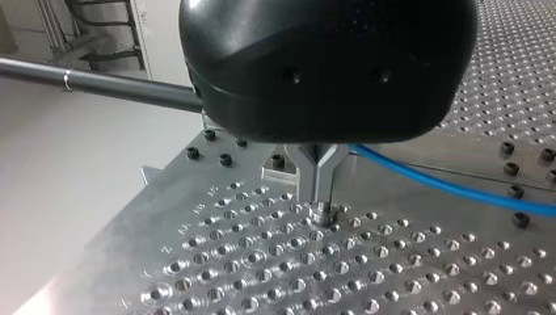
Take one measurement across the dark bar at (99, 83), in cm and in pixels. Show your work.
Actual size ≈ 2.7 cm
Opposite edges: (98, 94), (102, 73)
Size in pixels = √((102 − 98)² + (94 − 73)²) = 21 px
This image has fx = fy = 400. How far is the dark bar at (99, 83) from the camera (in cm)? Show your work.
Depth = focal length × actual size / size in pixels = 400 × 2.7 / 21 = 51.4 cm
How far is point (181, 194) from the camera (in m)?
0.28
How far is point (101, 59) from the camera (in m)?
2.05
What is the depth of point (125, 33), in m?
2.01
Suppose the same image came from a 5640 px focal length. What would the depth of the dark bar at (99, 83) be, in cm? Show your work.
Depth = focal length × actual size / size in pixels = 5640 × 2.7 / 21 = 725.1 cm
